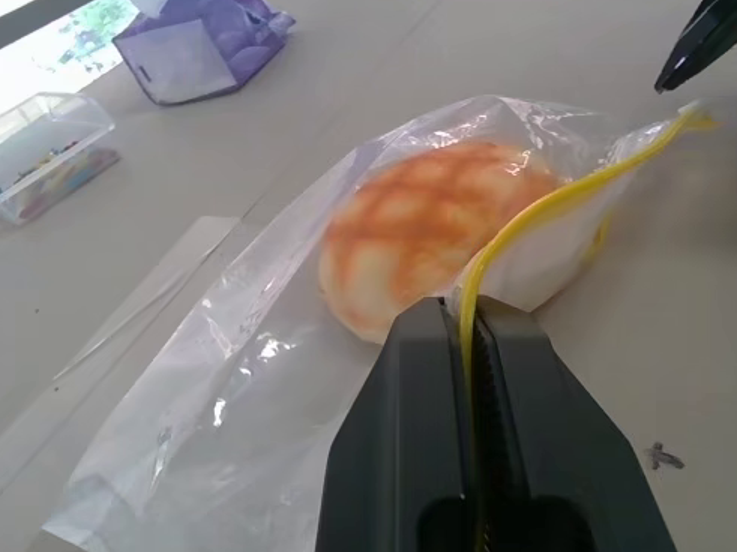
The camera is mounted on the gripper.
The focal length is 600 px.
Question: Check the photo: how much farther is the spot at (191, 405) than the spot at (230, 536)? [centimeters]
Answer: 4.5 centimetres, approximately.

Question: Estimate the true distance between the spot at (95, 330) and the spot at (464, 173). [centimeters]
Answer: Estimated: 18.9 centimetres.

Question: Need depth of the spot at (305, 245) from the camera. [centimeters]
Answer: Around 24.9 centimetres.

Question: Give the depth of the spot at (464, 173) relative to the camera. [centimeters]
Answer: Estimated at 20.2 centimetres.

